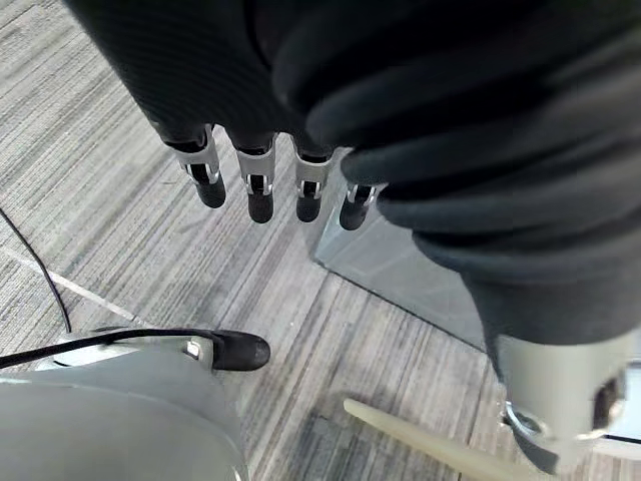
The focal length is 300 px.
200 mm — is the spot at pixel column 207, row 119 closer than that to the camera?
Yep.
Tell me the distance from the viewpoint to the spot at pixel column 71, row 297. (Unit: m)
Approximately 0.507 m.
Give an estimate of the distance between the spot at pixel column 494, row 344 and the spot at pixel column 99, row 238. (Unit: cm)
My estimate is 64.6 cm.
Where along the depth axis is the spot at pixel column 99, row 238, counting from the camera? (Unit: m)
Approximately 0.544 m.
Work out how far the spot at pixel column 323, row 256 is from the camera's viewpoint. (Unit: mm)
It's about 596 mm away.
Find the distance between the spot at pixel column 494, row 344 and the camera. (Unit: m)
Maybe 0.103 m.
